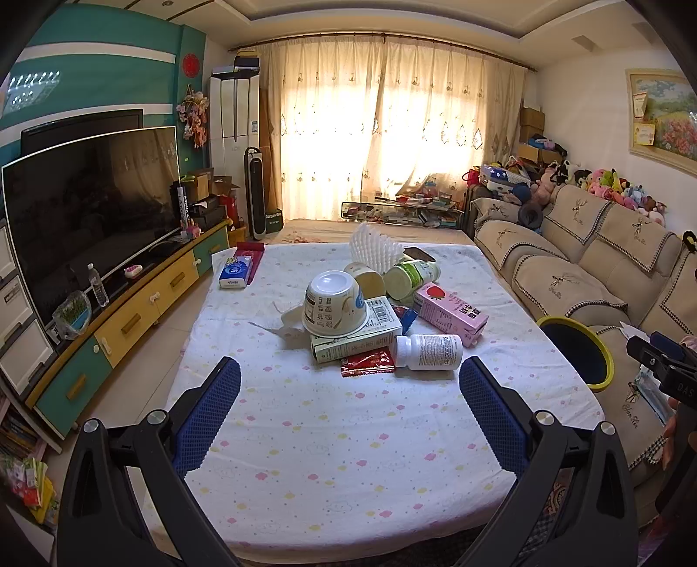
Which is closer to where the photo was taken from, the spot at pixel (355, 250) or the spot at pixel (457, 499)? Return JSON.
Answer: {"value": "spot at pixel (457, 499)"}
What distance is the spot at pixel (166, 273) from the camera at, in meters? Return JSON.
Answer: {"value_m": 1.418}
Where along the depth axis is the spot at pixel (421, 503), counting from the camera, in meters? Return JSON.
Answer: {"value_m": 0.181}
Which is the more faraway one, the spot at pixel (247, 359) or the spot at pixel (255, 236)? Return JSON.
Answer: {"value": "spot at pixel (255, 236)"}
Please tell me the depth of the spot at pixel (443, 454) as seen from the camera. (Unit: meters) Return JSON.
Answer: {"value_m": 0.226}
